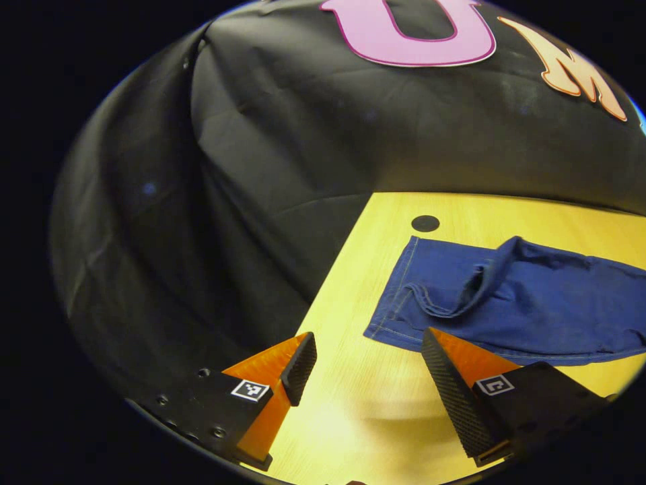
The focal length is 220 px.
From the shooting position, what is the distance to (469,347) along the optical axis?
84mm

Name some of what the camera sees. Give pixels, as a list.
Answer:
- yellow wooden table [352, 404]

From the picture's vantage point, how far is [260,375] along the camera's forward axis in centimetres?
8.0

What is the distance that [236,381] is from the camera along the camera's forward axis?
0.07m

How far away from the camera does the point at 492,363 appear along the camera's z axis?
63 millimetres

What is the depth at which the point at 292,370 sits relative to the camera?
0.09 metres

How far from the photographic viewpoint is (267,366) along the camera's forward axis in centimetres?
8.9

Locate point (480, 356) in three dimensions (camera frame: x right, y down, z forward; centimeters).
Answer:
(7.6, 6.7, 7.2)

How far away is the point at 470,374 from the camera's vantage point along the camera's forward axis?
61 mm

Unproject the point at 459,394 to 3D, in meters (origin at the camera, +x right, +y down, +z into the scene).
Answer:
(0.051, 0.072, 0.053)

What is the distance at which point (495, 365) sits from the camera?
0.06m
